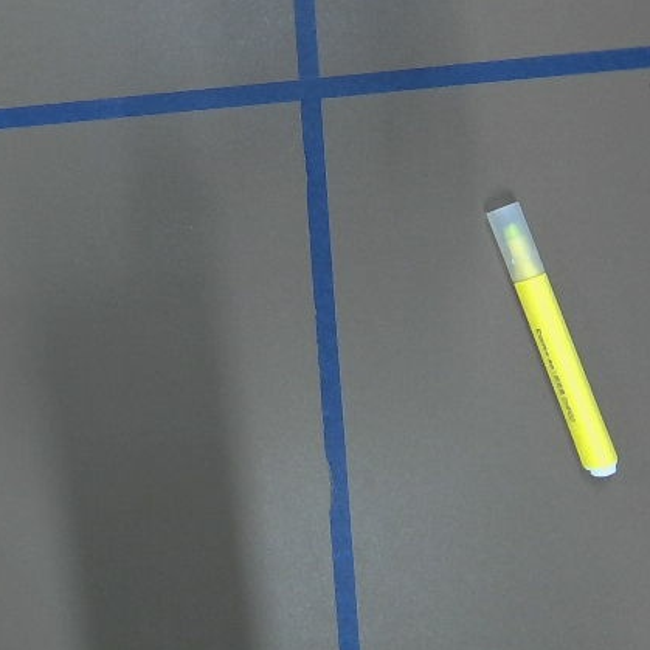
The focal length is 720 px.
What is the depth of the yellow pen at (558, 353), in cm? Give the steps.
Real span ≈ 13.4 cm
Edges: (501, 207), (606, 475)
Span in pixels = √((606 - 501)² + (475 - 207)²) = 288 px
Distance = focal length · real span / span in pixels = 720 · 13.4 / 288 = 33.5 cm
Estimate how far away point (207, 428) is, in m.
0.358
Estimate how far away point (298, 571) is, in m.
0.356
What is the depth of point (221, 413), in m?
0.357
